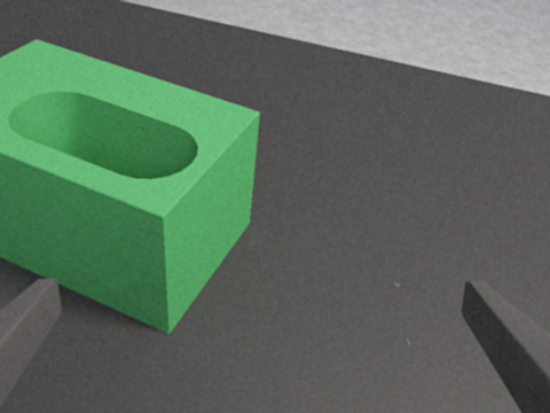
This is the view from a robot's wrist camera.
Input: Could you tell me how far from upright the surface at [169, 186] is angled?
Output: 90°.
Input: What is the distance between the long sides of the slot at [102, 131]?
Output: 4.3 centimeters.
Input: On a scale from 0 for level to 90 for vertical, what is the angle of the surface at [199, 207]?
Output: 90°.
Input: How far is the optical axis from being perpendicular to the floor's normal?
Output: 42°.
